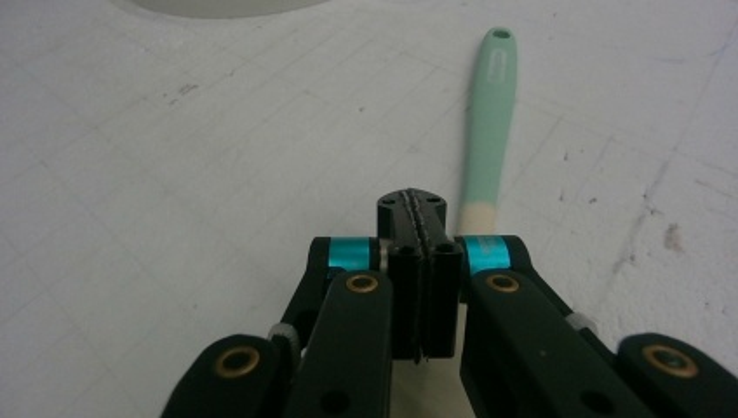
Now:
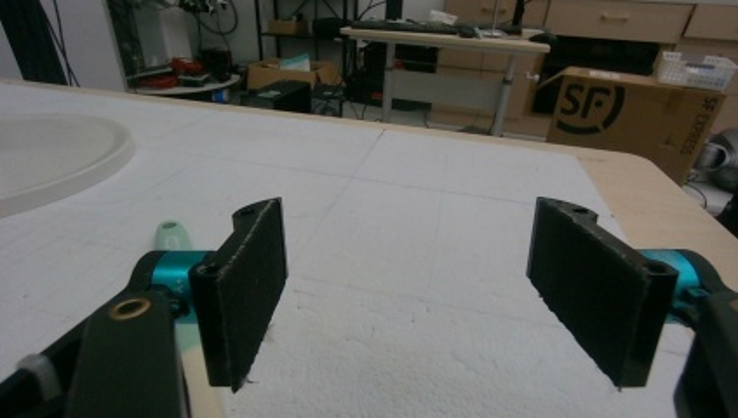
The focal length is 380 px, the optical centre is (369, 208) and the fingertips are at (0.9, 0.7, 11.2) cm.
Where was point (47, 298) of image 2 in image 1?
[383, 117]
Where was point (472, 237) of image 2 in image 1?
out of view
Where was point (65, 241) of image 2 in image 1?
[378, 47]
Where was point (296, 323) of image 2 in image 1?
[716, 236]
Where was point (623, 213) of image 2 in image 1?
out of view
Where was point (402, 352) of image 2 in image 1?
out of view
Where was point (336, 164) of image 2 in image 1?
out of view
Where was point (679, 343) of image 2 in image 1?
out of view
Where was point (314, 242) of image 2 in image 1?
[708, 109]
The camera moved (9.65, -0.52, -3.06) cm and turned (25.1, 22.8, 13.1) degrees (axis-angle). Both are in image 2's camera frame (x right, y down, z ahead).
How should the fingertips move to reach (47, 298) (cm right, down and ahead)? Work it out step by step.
In image 1: (383, 117)
Lens distortion: small
Corrected for the turn = (383, 117) rotated by (-25.1, -22.8, -13.1) degrees = (222, 305)
Parallax in x = 222 − 47 = 175 px
Pixels from centre = 222 − 369 = -147 px
Depth = (focal length × move right − pixels from centre × move ahead) / parallax = (380 × 9.65 − (-147) × (-3.06)) / 175 = (3667 − 449.82) / 175 = 3217.18 / 175 = 18.4 cm
Right of the camera ≈ -15.8 cm
Down from the camera ≈ 4.4 cm
Offset = (right, down, depth) − fingertips = (-15.8, 4.4, 18.4) − (0.9, 0.7, 11.2) = (-16.7, 3.7, 7.2) cm
If I closed now, would that point be between the fingertips? no
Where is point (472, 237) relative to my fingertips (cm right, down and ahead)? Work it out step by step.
In image 1: out of view, so can't triangulate
Depth by eye ≈ 24.6 cm
Right of the camera = (x − centre x) × depth / focal length = (472 − 369) × 24.6 / 380 = 6.7 cm
Down from the camera = (y − centre y) × depth / focal length = (237 − 208) × 24.6 / 380 = 1.9 cm
Offset = (right, down, depth) − fingertips = (6.7, 1.9, 24.6) − (0.9, 0.7, 11.2) = (5.8, 1.2, 13.4) cm
If I closed now, would that point be between the fingertips? no
